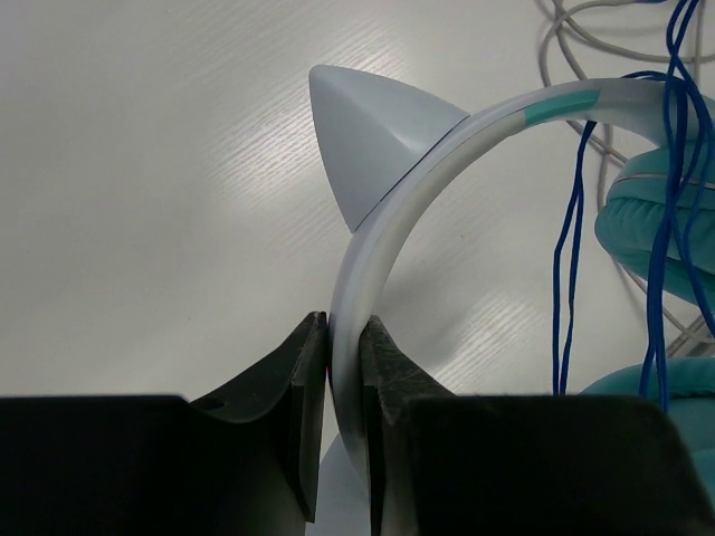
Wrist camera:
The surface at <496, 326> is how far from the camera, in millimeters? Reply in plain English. About 330 mm.
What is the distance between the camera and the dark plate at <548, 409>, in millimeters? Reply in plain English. I can't spot any dark plate.
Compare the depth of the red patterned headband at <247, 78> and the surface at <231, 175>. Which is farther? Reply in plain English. I can't tell, because I don't see any red patterned headband.
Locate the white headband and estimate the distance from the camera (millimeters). <385, 223>, 120 mm
